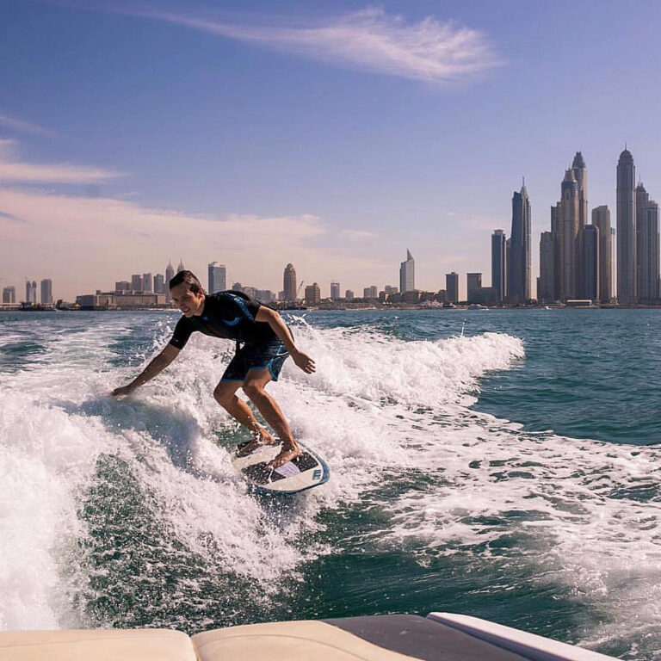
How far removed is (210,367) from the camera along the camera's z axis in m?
8.73

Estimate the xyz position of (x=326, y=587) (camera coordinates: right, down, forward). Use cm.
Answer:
(-2, 162, 362)

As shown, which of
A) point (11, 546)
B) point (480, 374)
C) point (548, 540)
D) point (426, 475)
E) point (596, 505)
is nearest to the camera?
point (11, 546)

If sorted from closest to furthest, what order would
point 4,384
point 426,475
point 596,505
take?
1. point 596,505
2. point 426,475
3. point 4,384

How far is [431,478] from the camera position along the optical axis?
19.5 feet

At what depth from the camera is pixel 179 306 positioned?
490 cm

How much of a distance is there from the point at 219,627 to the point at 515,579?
1849 mm

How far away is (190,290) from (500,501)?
336 cm

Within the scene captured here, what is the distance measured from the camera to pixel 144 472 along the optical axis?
197 inches

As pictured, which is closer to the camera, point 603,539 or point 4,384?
point 603,539

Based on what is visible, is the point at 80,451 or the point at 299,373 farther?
the point at 299,373

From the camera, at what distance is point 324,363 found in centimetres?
1162

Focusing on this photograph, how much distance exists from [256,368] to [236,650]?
3.66m

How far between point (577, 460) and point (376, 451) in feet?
7.86

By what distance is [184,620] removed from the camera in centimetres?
319

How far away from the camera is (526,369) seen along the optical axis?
16.9 metres

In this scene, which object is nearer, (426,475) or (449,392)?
(426,475)

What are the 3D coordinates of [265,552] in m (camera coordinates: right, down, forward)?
(-0.47, 1.59, 4.10)

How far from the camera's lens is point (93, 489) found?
4.55 meters

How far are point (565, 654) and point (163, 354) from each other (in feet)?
14.4

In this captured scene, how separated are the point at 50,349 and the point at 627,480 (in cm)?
1257

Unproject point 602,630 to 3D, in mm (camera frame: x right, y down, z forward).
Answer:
(1429, 1578, 3016)

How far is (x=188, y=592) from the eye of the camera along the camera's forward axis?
11.4ft
